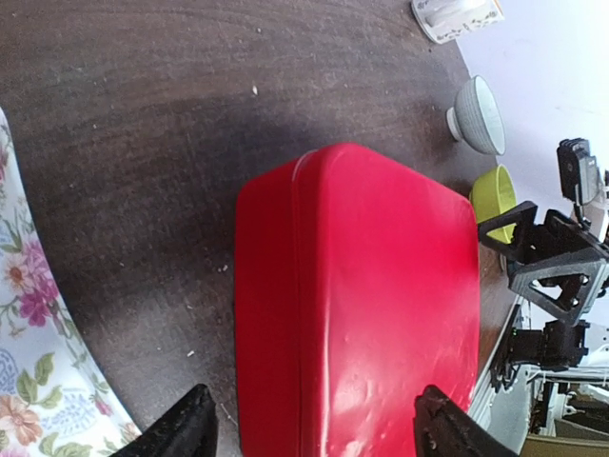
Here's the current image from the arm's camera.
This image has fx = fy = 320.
Of the two, point (387,424) and point (455,383), which is closest to the camera?
=> Point (387,424) is closer.
need distance point (538,244) to point (133,188)
=> approx 35.3 centimetres
does point (390,274) sit closer to the lens than point (538,244) does
Return a boolean.
=> True
Depth estimate for point (475,427), please.
=> 6.4 centimetres.
Camera distance of point (340,378)?
=> Approximately 12.0 centimetres.
Give me the range from the camera to point (133,188).
=> Point (133,188) sits about 13.6 centimetres away.
